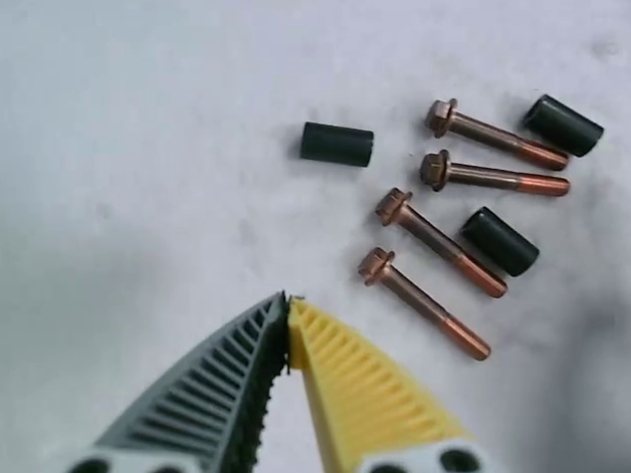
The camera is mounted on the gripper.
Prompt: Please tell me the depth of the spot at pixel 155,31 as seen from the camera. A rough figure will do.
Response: 206 mm

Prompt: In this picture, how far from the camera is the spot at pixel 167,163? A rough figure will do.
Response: 203 mm

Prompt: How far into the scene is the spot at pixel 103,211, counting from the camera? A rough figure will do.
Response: 200 mm

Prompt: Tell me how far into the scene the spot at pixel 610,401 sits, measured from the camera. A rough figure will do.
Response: 210 mm

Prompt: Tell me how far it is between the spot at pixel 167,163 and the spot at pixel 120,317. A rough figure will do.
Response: 71 mm

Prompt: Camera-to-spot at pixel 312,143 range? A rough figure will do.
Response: 197 mm

